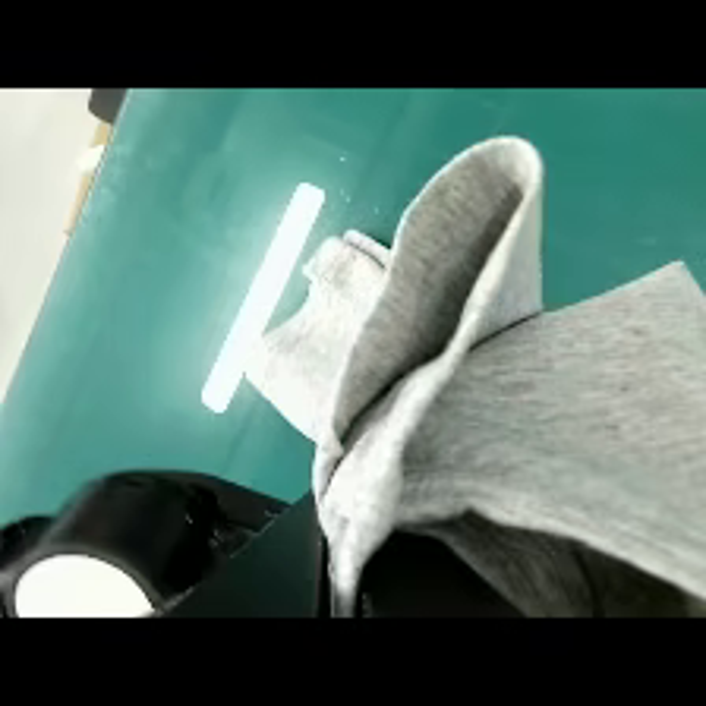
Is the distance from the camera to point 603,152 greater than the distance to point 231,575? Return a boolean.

True

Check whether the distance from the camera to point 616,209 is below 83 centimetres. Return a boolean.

True

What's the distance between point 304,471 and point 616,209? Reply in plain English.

The 3D distance between point 304,471 and point 616,209 comes to 24.1 centimetres.

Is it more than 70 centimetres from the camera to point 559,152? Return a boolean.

False

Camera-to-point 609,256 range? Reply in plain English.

The range from the camera to point 609,256 is 36.7 centimetres.

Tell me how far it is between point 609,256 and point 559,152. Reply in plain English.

A string stretched from point 609,256 to point 559,152 would measure 7.1 centimetres.

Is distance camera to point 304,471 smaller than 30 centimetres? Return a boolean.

False

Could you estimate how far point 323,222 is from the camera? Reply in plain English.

Point 323,222 sits 51.2 centimetres from the camera.

